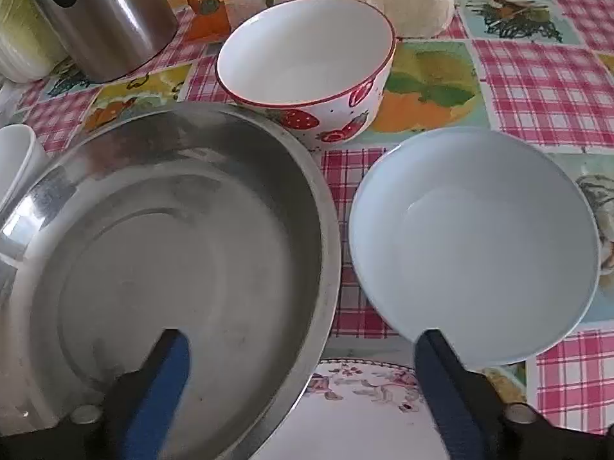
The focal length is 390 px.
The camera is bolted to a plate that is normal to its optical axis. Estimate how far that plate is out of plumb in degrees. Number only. 60
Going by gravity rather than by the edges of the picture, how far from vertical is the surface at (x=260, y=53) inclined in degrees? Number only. 55
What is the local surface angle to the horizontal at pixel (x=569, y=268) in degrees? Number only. 49
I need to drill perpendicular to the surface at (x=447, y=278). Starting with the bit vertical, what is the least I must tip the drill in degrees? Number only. 3
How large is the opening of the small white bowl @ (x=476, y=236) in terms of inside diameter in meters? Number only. 0.103
